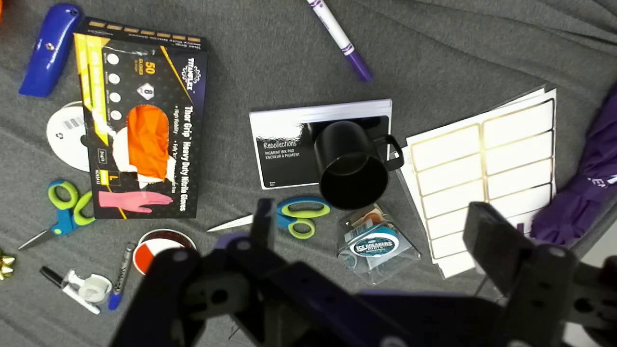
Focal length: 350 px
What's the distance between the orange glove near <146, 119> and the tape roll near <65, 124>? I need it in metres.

0.143 m

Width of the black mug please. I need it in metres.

0.102 m

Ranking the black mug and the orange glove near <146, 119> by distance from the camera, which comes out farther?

the black mug

